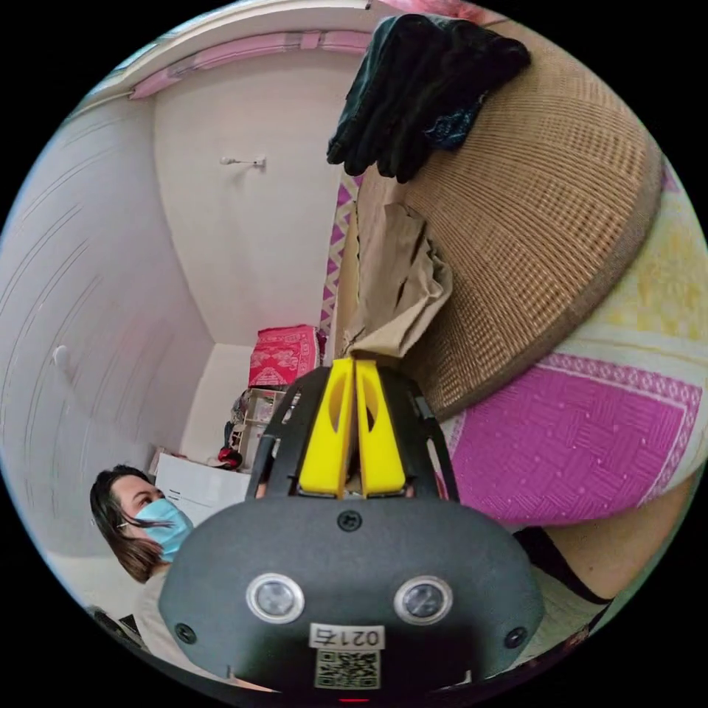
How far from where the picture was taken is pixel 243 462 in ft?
10.22

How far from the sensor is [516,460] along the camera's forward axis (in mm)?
147

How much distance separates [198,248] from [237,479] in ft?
11.35

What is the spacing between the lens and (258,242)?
240.1 centimetres

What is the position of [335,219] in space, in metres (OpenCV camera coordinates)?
(-0.250, -1.675, 2.140)

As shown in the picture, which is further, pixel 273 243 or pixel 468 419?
pixel 273 243

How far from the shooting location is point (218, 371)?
159.17 inches

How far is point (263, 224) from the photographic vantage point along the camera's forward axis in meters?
2.19

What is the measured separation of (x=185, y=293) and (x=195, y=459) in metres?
3.23

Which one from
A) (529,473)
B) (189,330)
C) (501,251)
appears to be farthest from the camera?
(189,330)

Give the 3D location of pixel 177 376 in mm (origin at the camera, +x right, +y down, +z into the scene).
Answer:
(-3511, 313, 3167)

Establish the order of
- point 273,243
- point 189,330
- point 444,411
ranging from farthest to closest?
point 189,330, point 273,243, point 444,411

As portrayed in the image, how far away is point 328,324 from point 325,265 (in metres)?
1.23

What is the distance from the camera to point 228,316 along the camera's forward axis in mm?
3615

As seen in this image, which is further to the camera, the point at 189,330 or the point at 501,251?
the point at 189,330

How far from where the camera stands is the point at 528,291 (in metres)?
0.15

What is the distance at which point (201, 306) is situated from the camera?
3.37 metres

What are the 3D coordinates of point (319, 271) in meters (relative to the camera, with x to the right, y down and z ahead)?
(-0.544, -1.291, 2.852)

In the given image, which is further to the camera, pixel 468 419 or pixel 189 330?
pixel 189 330

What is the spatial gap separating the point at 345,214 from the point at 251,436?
387.9 centimetres

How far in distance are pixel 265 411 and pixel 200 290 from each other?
8.519 feet

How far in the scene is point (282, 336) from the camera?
380.7 cm

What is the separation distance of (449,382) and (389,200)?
28.17 inches
